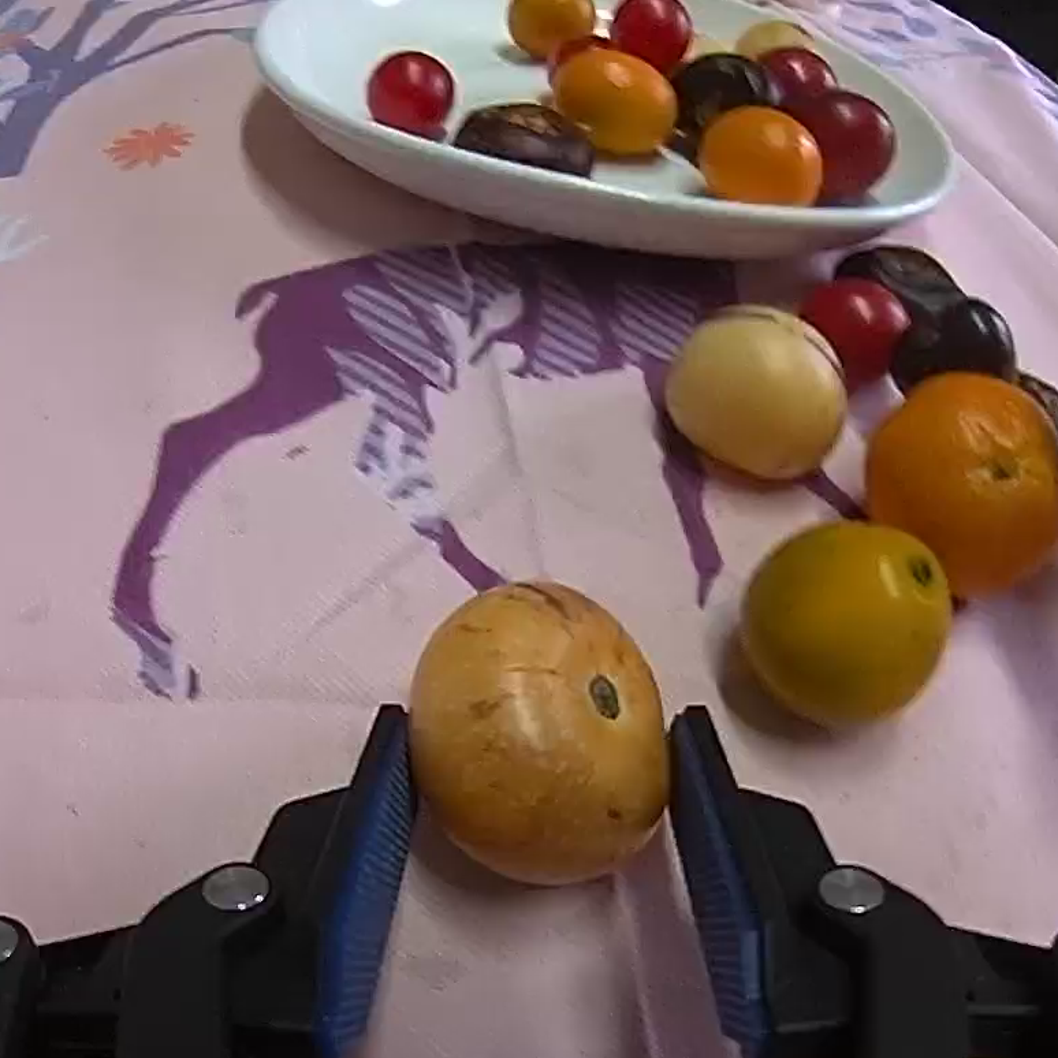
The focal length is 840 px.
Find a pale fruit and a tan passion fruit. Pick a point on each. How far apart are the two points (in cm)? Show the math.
Pale fruit: pixel (756, 391), depth ≈ 17.1 cm
Tan passion fruit: pixel (537, 730), depth ≈ 10.6 cm
Gap across the image ≈ 7.1 cm
Depth gap = 17.1 - 10.6 = 6.5 cm
Total distance = √(gap across the image² + depth gap²) = √(7.1² + 6.5²) = 9.6 cm
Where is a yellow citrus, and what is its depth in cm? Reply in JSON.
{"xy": [842, 621], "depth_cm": 12.9}
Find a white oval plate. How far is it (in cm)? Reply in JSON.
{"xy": [336, 34], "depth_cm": 27.9}
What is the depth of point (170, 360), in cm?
18.9
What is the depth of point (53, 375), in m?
0.181
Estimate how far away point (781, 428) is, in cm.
17.3
